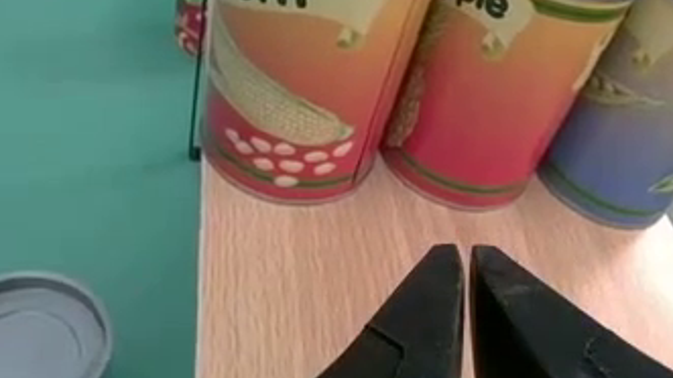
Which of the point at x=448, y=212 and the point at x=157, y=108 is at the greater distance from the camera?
the point at x=157, y=108

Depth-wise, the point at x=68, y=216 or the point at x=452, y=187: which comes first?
the point at x=452, y=187

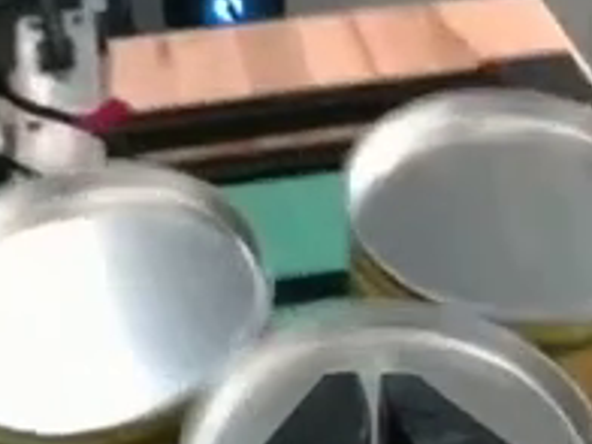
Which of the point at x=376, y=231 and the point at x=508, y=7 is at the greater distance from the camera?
the point at x=508, y=7

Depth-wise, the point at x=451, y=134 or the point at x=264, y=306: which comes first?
the point at x=264, y=306

